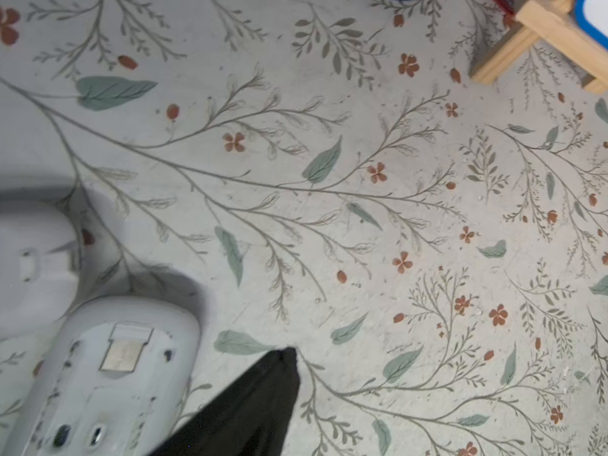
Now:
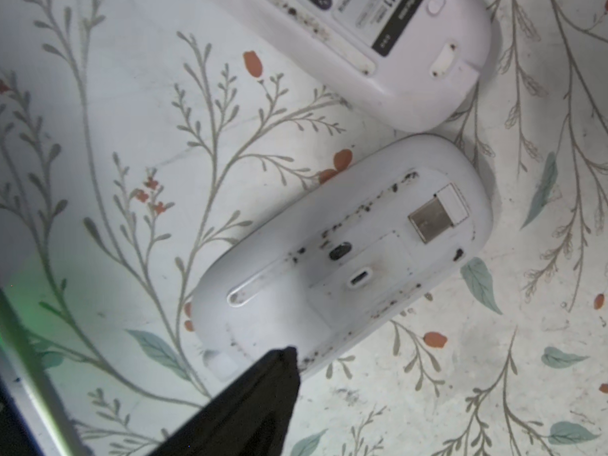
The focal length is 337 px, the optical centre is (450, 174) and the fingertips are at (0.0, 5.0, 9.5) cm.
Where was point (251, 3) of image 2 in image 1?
out of view
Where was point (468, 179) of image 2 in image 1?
[132, 307]
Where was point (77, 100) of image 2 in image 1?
out of view
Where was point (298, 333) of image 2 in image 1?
out of view
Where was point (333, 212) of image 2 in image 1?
[32, 419]
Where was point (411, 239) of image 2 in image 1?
[116, 380]
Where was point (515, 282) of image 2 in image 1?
[267, 319]
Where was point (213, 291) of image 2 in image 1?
out of view
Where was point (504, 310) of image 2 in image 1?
[275, 342]
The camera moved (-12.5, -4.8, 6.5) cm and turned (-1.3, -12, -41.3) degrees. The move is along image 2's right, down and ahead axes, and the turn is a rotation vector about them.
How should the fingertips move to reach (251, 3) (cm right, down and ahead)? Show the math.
Same point in image 1: out of view, so can't triangulate
Estimated depth ≈ 10.1 cm
Right of the camera ≈ -6.0 cm
Down from the camera ≈ -4.8 cm
From the fingertips = (right, down, depth) - fingertips = (-6.0, -4.8, 10.1) - (0.0, 5.0, 9.5) = (-6.0, -9.8, 0.6) cm
Between the fingers? no
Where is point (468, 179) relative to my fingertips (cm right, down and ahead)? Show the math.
Same point in image 1: (132, 307)
Lens distortion: small
Without the rotation = (132, 307) rotated by (1.3, 12, 41.3) degrees = (237, 97)
Shift in x = 237 - 468 = -231 px
Pixels from centre = 237 - 450 = -213 px
Depth = (focal length × move right - pixels from centre × move ahead) / shift = (337 × (-12.5) - (-213) × 6.5) / (-231) = (-4212.5 - (-1384.5)) / (-231) = -2828 / (-231) = 12.2 cm
Right of the camera = (x - centre x) × depth / focal length = (468 - 450) × 12.2 / 337 = 0.7 cm
Down from the camera = (y - centre y) × depth / focal length = (179 - 174) × 12.2 / 337 = 0.2 cm
From the fingertips = (right, down, depth) - fingertips = (0.7, 0.2, 12.2) - (0.0, 5.0, 9.5) = (0.7, -4.8, 2.7) cm
Between the fingers? no
